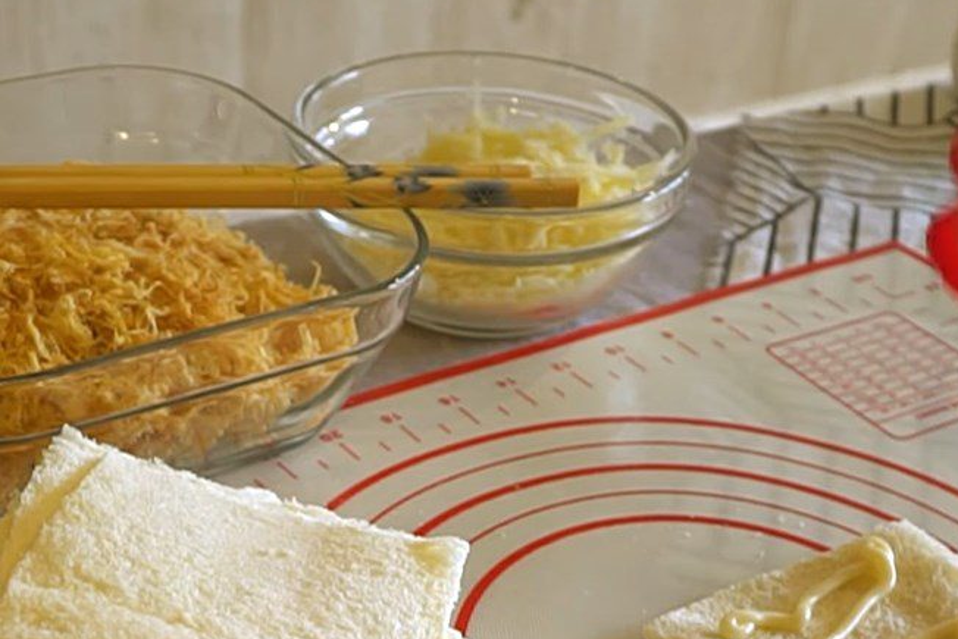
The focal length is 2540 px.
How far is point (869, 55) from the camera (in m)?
1.208
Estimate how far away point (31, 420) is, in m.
0.762
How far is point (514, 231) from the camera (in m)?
0.899
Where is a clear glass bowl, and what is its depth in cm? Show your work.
Position in the image: (500, 243)
Endpoints: (294, 110), (653, 234)
Span in pixels = √((653 - 294)² + (234 - 110)²) = 380 px
Actual span ≈ 14.0 cm
Distance from the camera = focal length · actual span / span in pixels = 2540 · 14.0 / 380 = 93.6 cm
